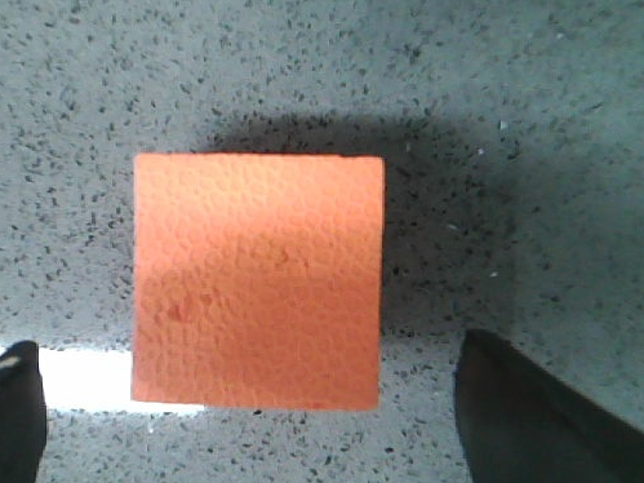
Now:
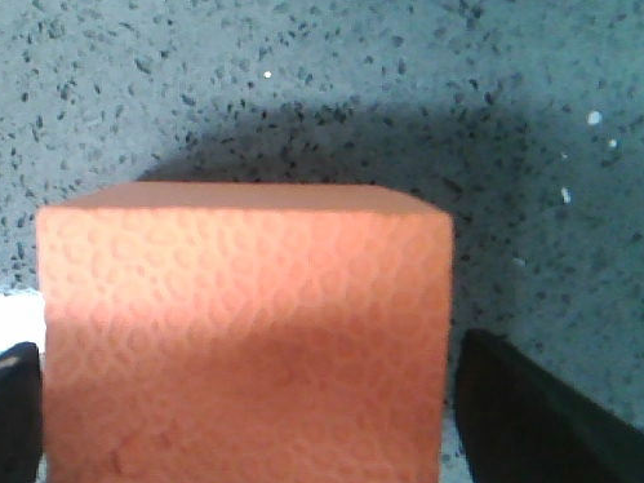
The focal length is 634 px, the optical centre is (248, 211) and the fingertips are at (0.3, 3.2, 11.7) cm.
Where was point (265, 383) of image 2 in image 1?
[270, 262]
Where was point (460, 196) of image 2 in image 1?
[408, 180]
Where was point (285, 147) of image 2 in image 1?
[285, 145]
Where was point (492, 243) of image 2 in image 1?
[432, 213]
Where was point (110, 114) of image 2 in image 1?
[161, 121]
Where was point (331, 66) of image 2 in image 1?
[316, 89]
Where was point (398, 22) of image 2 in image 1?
[362, 60]
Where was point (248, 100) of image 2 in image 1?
[258, 111]
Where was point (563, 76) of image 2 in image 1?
[478, 96]
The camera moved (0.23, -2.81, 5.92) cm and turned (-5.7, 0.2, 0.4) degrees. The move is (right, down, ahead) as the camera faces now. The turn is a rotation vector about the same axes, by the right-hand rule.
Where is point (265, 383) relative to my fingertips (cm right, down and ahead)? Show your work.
Same point in image 1: (270, 262)
Lens distortion: small
Corrected for the turn = (270, 262) rotated by (5.7, -0.2, -0.4) degrees = (268, 199)
Parallax in y = 199 - 383 = -184 px
Pixels from centre = 199 - 211 = -12 px
Depth = (focal length · move down - pixels from centre · move ahead) / parallax = (634 · (-2.81) - (-12) · 5.92) / (-184) = (-1781.54 - (-71.04)) / (-184) = -1710.5 / (-184) = 9.3 cm
Right of the camera = (x - centre x) · depth / focal length = (265 - 248) · 9.3 / 634 = 0.2 cm
Down from the camera = (y - centre y) · depth / focal length = (383 - 211) · 9.3 / 634 = 2.5 cm
From the fingertips = (right, down, depth) - fingertips = (0.2, 2.5, 9.3) - (0.3, 3.2, 11.7) = (-0.1, -0.7, -2.4) cm
Between the fingers? maybe
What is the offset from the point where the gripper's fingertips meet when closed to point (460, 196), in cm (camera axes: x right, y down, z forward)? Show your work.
Same point in image 1: (408, 180)
Lens distortion: small
Corrected for the turn = (408, 180) rotated by (5.7, -0.2, -0.4) degrees = (407, 115)
Parallax in y = 115 - 196 = -81 px
Pixels from centre = 115 - 211 = -96 px
Depth = (focal length · move down - pixels from centre · move ahead) / parallax = (634 · (-2.81) - (-96) · 5.92) / (-81) = (-1781.54 - (-568.32)) / (-81) = -1213.22 / (-81) = 15.0 cm
Right of the camera = (x - centre x) · depth / focal length = (460 - 248) · 15.0 / 634 = 5.0 cm
Down from the camera = (y - centre y) · depth / focal length = (196 - 211) · 15.0 / 634 = -0.4 cm
From the fingertips = (right, down, depth) - fingertips = (5.0, -0.4, 15.0) - (0.3, 3.2, 11.7) = (4.7, -3.6, 3.3) cm
Between the fingers? no
